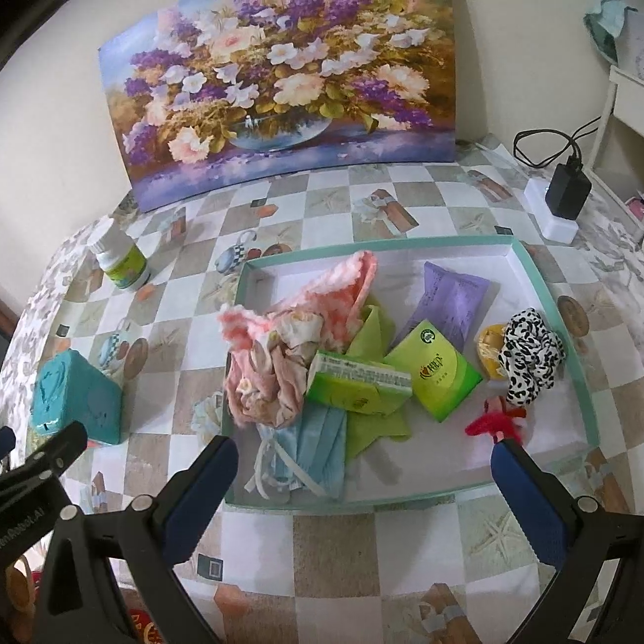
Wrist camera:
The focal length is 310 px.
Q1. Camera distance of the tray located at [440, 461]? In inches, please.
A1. 8.5 inches

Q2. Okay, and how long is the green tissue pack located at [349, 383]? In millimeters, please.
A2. 66 millimeters

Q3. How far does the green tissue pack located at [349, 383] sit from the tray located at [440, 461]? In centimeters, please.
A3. 9.9 centimeters

